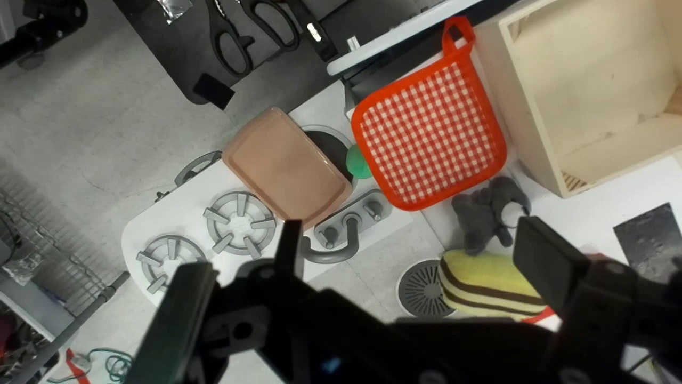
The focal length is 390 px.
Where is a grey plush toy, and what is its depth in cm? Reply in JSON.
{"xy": [479, 207], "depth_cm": 31.6}
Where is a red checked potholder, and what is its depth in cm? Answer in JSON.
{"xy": [429, 139], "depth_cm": 31.8}
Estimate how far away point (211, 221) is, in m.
0.75
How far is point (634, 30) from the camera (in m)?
0.29
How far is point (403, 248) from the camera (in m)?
1.26
